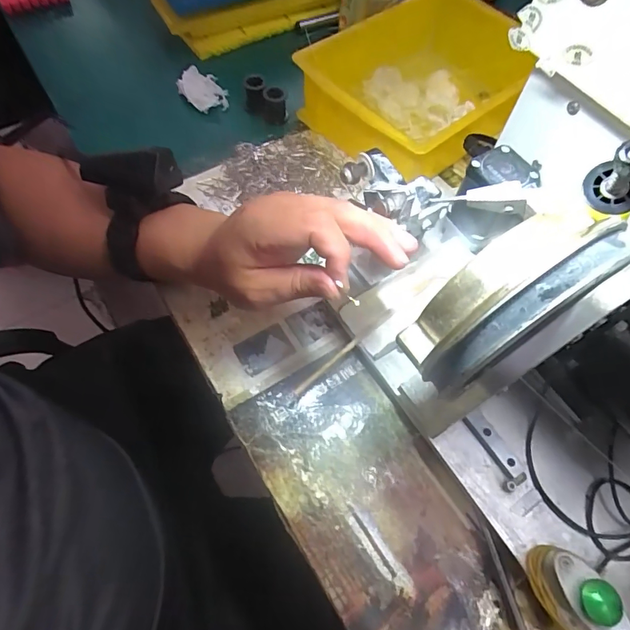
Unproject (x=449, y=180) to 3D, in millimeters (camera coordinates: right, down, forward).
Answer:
(143, -142, 469)

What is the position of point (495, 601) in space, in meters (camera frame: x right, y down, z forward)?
(0.121, 0.193, 0.298)

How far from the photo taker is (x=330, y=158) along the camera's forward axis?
1.534ft

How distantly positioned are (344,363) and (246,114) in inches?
12.11

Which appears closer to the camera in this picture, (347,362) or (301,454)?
(301,454)

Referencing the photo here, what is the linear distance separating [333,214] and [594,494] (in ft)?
0.875

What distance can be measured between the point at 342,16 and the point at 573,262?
482 mm

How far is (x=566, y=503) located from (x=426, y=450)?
99mm

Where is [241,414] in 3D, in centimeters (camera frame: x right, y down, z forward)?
(-5.7, 7.8, 34.6)

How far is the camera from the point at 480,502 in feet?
1.007

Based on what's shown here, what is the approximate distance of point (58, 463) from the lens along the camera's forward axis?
32.3 centimetres

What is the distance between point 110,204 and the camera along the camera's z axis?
334mm

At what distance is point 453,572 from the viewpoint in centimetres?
30.5

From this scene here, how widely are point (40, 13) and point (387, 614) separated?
2.463 ft

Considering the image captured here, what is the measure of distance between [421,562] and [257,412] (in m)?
0.158

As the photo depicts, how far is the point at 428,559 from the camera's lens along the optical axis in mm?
308

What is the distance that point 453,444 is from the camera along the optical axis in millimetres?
323

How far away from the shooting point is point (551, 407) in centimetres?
33.7

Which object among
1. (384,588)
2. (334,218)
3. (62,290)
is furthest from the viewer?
(62,290)

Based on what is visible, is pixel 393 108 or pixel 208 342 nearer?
pixel 208 342

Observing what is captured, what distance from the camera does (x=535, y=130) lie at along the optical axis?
1.070ft

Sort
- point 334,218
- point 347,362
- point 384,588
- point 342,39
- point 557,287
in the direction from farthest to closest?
point 342,39
point 347,362
point 384,588
point 334,218
point 557,287

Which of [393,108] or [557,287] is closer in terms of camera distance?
[557,287]
